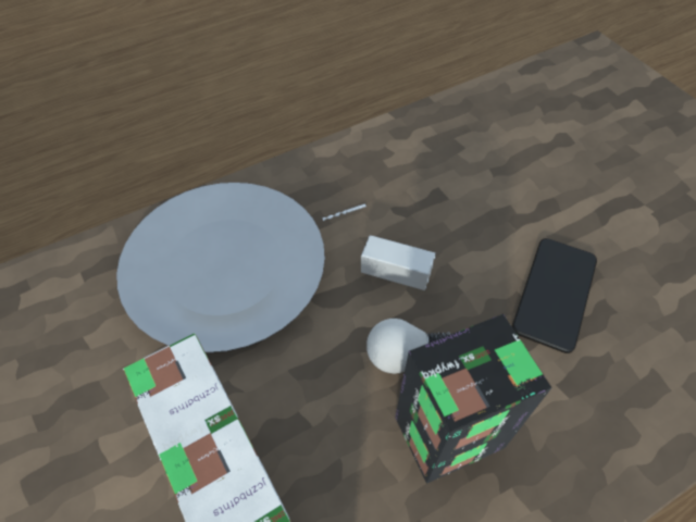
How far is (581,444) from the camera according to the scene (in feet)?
1.80

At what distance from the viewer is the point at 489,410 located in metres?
0.41

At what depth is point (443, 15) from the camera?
2.51 m

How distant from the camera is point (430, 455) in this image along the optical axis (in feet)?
1.57

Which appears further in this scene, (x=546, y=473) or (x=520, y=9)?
(x=520, y=9)

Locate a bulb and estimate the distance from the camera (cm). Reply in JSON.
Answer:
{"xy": [396, 344], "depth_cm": 55.3}

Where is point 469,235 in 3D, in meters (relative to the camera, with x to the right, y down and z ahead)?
(0.153, -0.032, 0.699)

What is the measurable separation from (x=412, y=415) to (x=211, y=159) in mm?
1675

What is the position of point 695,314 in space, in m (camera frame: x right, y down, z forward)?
(0.397, 0.061, 0.634)

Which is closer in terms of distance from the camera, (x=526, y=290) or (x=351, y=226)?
(x=526, y=290)

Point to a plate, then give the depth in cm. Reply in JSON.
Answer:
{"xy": [221, 265], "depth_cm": 66.8}

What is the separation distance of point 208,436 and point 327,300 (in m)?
0.28

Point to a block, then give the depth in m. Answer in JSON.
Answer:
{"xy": [397, 262], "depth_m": 0.632}

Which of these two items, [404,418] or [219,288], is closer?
[404,418]

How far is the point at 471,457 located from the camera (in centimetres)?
51.3

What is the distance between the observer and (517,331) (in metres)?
0.61

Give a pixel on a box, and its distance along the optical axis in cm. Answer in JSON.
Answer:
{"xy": [467, 396], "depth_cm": 41.5}

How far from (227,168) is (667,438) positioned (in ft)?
5.51

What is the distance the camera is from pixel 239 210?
71.2 centimetres

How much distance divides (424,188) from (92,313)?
439 millimetres

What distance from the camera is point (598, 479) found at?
0.53 metres
